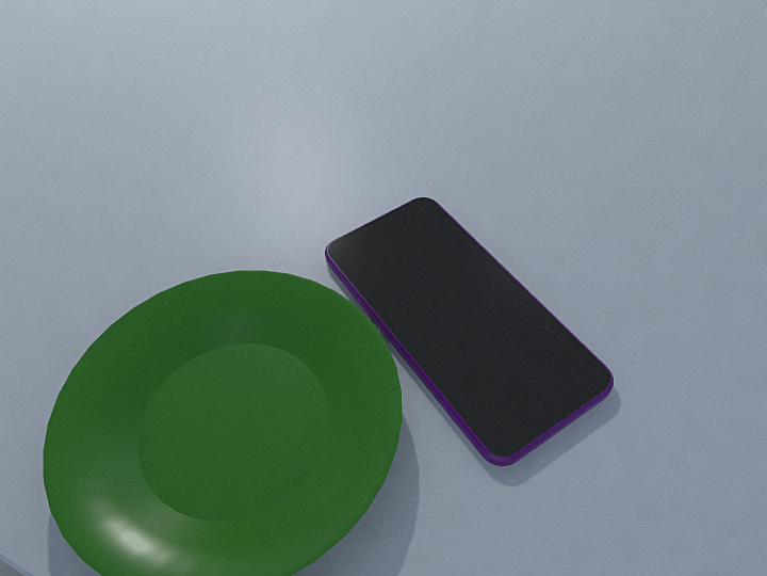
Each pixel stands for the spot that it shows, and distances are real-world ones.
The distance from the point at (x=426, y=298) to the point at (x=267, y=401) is 0.098 m.
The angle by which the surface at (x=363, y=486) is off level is 29 degrees.
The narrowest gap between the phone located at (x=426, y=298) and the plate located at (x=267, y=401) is 0.016 m.
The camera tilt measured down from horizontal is 53 degrees.
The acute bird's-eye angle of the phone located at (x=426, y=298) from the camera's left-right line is 56 degrees.
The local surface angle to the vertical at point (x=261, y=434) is 90 degrees.
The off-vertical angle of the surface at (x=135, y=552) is 61 degrees.
